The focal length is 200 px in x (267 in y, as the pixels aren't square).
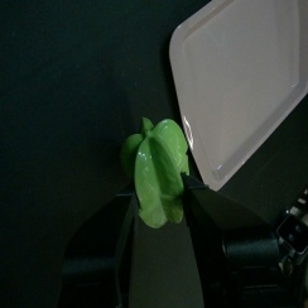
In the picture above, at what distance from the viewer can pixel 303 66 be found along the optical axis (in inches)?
10.72

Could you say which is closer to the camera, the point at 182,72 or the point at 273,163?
the point at 182,72

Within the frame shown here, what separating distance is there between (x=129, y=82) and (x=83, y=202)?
88 mm

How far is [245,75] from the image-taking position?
9.05 inches

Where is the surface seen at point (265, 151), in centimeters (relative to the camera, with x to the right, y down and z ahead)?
(16.0, -0.2, 28.1)

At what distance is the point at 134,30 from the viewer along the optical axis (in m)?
0.163

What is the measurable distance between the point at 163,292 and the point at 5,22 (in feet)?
0.839

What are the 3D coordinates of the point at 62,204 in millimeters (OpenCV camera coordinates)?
(-78, 33, 167)

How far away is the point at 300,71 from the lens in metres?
0.275

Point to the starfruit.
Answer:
[156,176]

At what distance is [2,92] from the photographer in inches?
5.28

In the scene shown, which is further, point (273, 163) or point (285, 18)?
point (273, 163)

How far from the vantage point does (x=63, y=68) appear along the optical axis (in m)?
0.147

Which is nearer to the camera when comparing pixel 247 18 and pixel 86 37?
pixel 86 37

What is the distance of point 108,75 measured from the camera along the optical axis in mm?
161

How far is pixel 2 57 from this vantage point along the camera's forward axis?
0.130 m

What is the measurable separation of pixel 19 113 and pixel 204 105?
169 mm

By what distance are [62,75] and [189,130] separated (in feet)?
0.398
